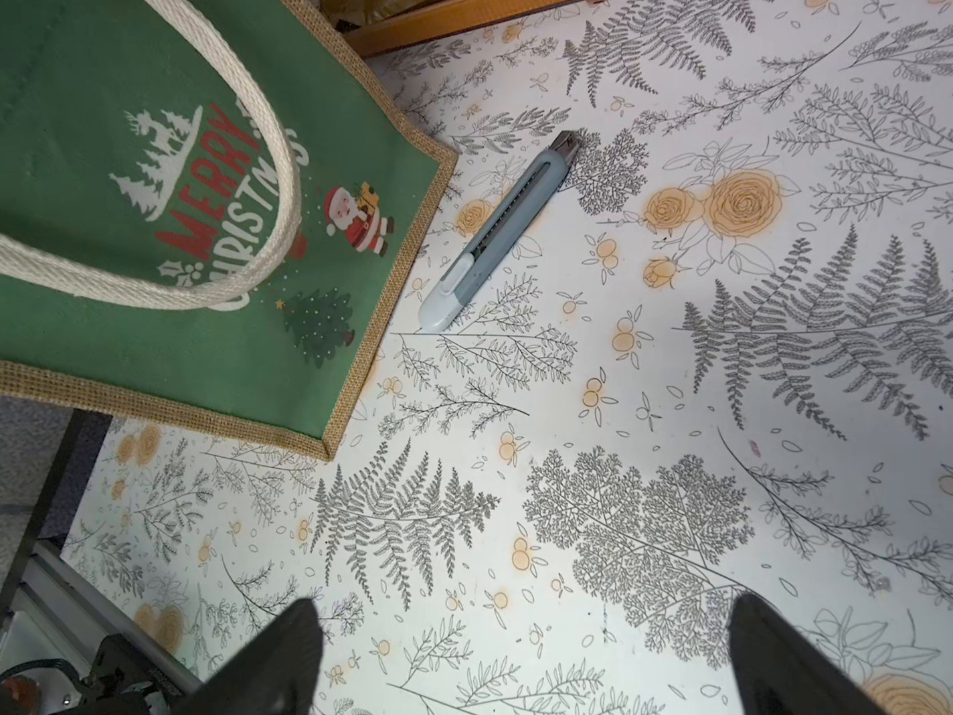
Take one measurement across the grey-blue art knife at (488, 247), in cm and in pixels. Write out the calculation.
Actual span ≈ 17.0 cm
Edge pixels: (422, 332), (576, 135)
Span in pixels = √((576 − 422)² + (332 − 135)²) = 250 px
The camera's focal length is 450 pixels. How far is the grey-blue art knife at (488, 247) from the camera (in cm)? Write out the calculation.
Depth = focal length × actual span ÷ span in pixels = 450 × 17.0 ÷ 250 = 30.6 cm
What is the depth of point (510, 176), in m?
0.340
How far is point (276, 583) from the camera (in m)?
0.337
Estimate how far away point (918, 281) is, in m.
0.213
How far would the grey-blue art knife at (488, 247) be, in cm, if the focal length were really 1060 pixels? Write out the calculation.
Depth = focal length × actual span ÷ span in pixels = 1060 × 17.0 ÷ 250 = 72.1 cm
